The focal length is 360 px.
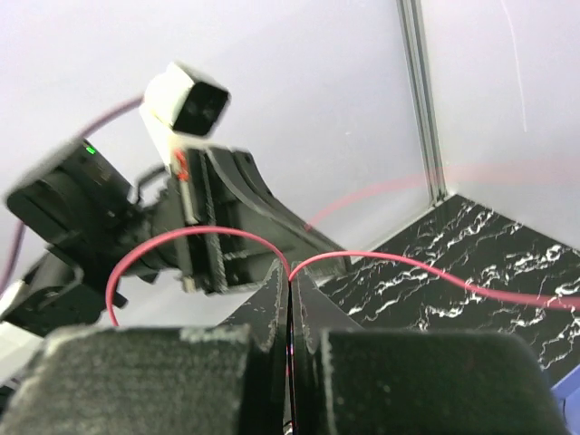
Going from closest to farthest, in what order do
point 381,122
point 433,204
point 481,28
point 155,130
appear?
point 155,130
point 481,28
point 381,122
point 433,204

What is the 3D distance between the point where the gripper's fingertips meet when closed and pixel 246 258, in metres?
0.094

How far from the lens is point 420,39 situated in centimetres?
70.2

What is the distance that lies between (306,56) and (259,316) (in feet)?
2.147

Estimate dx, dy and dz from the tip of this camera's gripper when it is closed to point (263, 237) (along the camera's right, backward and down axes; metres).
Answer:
(-0.018, -0.086, -0.008)

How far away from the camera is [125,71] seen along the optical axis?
54.9cm

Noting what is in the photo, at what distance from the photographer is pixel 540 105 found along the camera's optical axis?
0.571m

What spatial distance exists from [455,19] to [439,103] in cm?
18.6

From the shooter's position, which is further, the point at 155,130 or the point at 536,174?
the point at 536,174

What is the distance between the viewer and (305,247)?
22.4cm

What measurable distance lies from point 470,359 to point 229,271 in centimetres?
21.3

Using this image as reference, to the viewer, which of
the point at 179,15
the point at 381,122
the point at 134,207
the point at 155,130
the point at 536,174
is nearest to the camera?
the point at 155,130

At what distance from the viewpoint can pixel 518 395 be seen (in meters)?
0.030

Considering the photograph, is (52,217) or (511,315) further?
(511,315)

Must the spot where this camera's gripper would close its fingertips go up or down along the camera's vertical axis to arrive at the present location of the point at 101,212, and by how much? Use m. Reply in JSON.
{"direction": "up", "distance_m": 0.026}

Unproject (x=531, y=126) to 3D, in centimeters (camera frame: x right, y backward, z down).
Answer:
(41.1, -60.6, -16.4)

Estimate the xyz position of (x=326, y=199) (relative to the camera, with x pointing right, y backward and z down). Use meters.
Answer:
(0.076, -0.816, -0.049)

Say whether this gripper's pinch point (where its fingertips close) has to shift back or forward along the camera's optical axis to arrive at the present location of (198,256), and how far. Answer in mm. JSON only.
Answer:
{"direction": "forward", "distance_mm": 86}

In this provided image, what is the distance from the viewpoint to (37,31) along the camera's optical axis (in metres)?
0.488

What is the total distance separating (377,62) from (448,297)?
48.9cm

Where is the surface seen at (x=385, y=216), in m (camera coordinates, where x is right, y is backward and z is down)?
(0.238, -0.918, -0.014)

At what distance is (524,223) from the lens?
75.3 cm

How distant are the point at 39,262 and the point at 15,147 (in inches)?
13.07

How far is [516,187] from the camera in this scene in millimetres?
716

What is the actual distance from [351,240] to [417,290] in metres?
0.228

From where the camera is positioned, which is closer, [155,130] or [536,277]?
[155,130]

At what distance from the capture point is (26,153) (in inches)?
21.50
